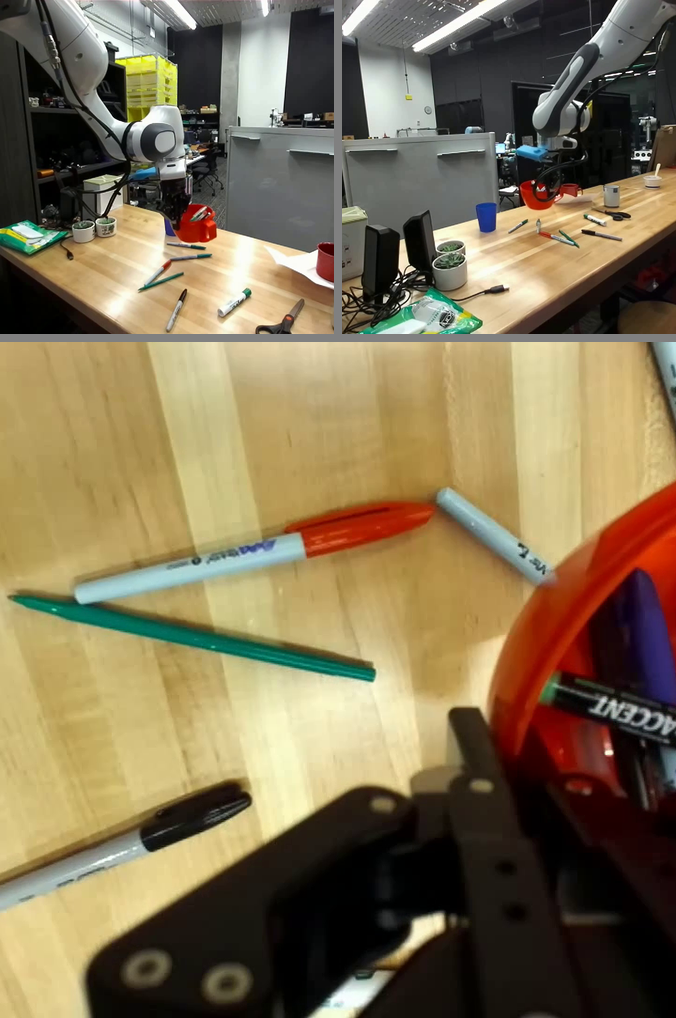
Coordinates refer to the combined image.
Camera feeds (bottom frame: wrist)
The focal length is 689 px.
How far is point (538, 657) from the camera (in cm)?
14.2
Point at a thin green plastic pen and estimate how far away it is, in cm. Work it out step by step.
Location: (192, 637)
Edge pixels: (9, 597), (374, 676)
Span in pixels = √((374 - 9)² + (676 - 597)²) = 373 px
Actual span ≈ 14.8 cm
Depth = focal length · actual span / span in pixels = 689 · 14.8 / 373 = 27.3 cm
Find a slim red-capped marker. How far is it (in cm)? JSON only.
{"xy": [255, 557], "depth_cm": 26.8}
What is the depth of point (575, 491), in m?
0.290
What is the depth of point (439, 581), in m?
0.296
